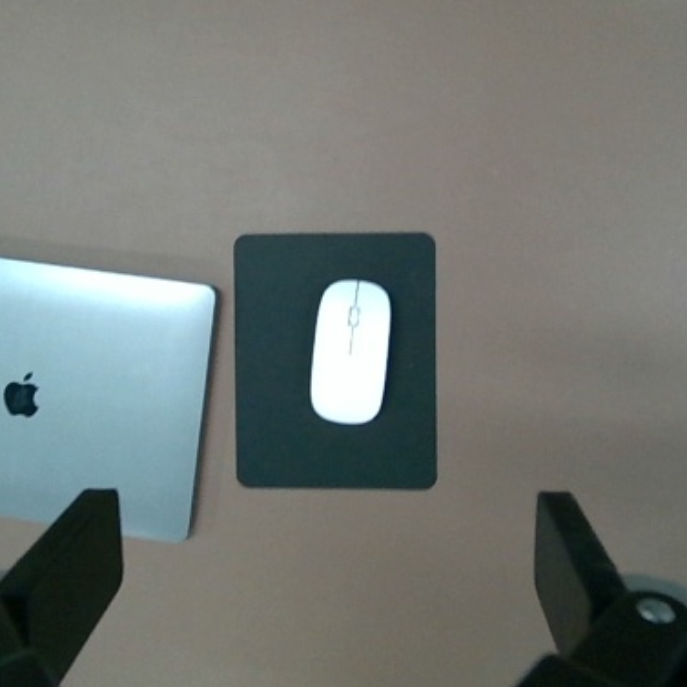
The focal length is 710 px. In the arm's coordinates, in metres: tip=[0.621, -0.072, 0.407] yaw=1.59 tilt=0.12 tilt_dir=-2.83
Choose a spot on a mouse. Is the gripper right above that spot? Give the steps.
Mouse: at (352, 330)
Spot straight below the gripper: (378, 352)
Offset right in the picture ~ -0.019 m
Offset up in the picture ~ 0.018 m
Picture right, in the arm's axes = (cos(yaw), sin(yaw)) = (cos(1.59), sin(1.59)) = (-0.019, 1.000)
Picture up, in the arm's axes = (-sin(yaw), cos(yaw)) = (-1.000, -0.019)
Move = offset right * picture right + offset up * picture up = -0.019 * (-0.019, 1.000) + 0.018 * (-1.000, -0.019) = (-0.018, -0.019) m
New position = tip + move = (0.621, -0.072) + (-0.018, -0.019) = (0.603, -0.091) m
Distance to move = sqrt((-0.018)**2 + (-0.019)**2) = 0.026 m
Lined up (within 0.02 m)? 0.026 >= 0.02, so no
